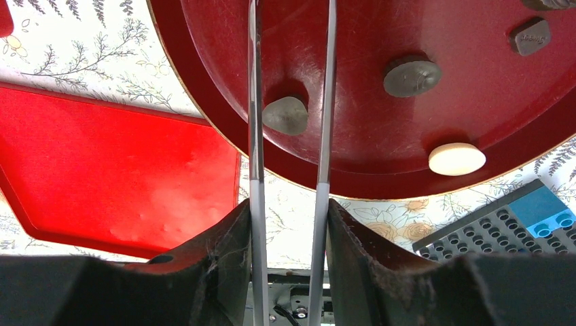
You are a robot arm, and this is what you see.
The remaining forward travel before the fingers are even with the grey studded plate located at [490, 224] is two inches.
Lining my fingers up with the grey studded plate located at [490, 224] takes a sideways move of seven inches to the right.
